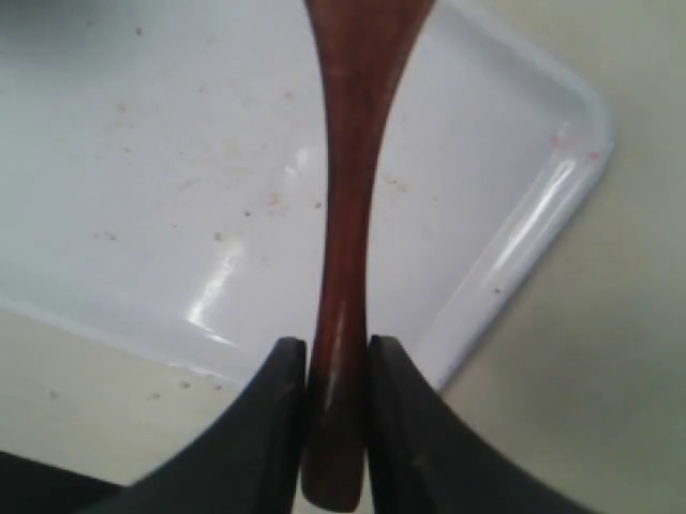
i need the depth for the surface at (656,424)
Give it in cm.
30.7
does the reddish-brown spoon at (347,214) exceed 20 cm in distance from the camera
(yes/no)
no
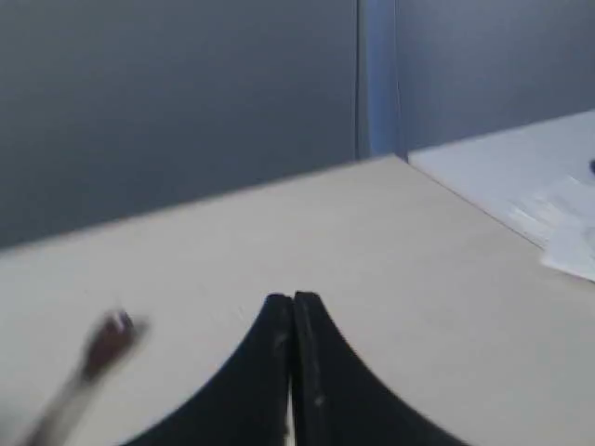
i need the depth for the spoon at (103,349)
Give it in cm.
44.9
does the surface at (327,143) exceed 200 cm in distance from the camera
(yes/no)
no
